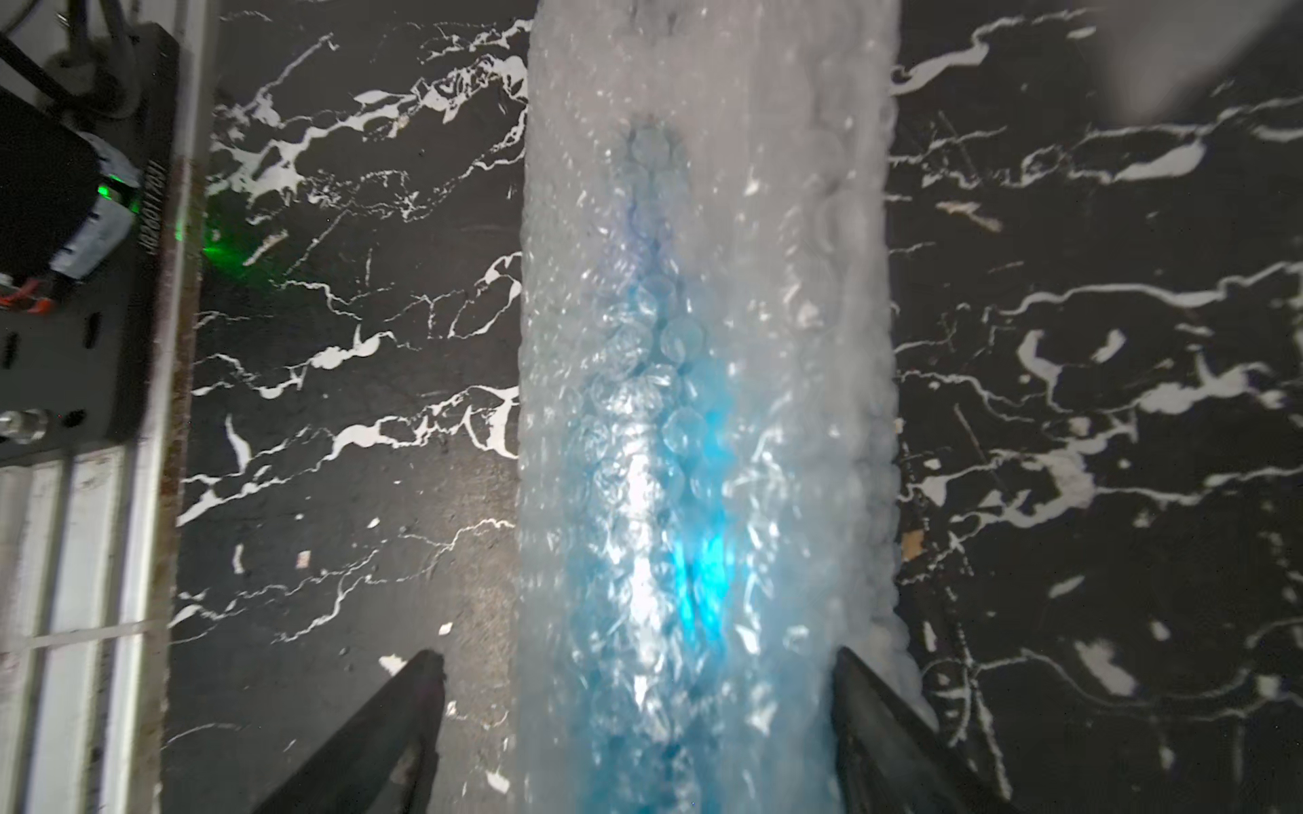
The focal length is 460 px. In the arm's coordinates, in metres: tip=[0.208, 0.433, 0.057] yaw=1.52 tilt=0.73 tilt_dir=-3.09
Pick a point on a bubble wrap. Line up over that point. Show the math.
Bubble wrap: at (662, 363)
Where the gripper would land: (636, 673)
Error right in the image: about 0.006 m
Error up in the image: about 0.060 m
Image right, in the arm's axes = (cos(yaw), sin(yaw)) = (cos(1.52), sin(1.52)) = (0.051, 0.999)
Image up, in the arm's axes = (-sin(yaw), cos(yaw)) = (-0.999, 0.051)
Move = error right * image right + error up * image up = 0.006 * (0.051, 0.999) + 0.060 * (-0.999, 0.051) = (-0.060, 0.009) m
Goal = tip + move = (0.208, 0.433) + (-0.060, 0.009) = (0.148, 0.442) m
Distance to move = sqrt((-0.060)^2 + 0.009^2) = 0.061 m
Already lined up (within 0.02 m)? 0.061 >= 0.02, so no
